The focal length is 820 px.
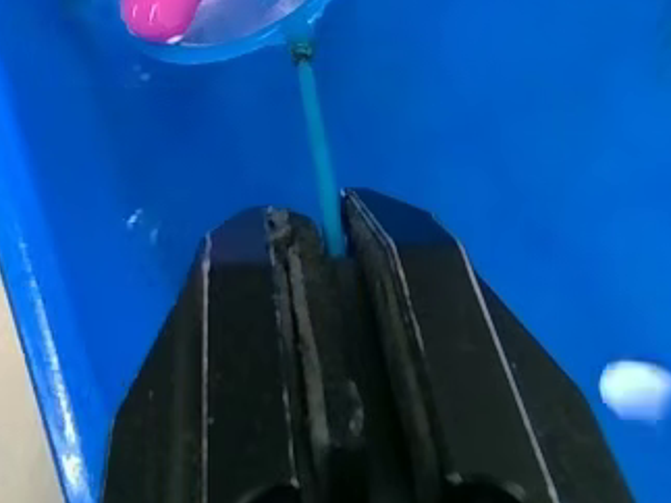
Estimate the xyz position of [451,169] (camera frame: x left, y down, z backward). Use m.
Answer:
(-0.028, -0.020, -0.204)

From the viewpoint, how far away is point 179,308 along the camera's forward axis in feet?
0.229

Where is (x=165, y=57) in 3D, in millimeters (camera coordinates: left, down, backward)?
(37, -42, -171)

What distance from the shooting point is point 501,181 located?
0.201m

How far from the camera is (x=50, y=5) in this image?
0.224 metres

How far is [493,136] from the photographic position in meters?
0.205

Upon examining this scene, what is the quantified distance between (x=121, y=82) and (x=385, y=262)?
16.5 centimetres

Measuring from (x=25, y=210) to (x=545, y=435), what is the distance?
0.356 feet

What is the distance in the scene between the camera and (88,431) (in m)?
0.126

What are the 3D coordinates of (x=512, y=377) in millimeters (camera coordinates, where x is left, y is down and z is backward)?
(-13, 9, -65)

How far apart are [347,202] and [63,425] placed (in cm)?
6.4

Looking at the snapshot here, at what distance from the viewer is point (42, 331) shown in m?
0.131

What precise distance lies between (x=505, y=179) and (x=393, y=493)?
0.484 feet

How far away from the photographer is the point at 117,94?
21.8 centimetres

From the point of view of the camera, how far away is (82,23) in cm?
22.5

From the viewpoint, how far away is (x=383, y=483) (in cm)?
6.3
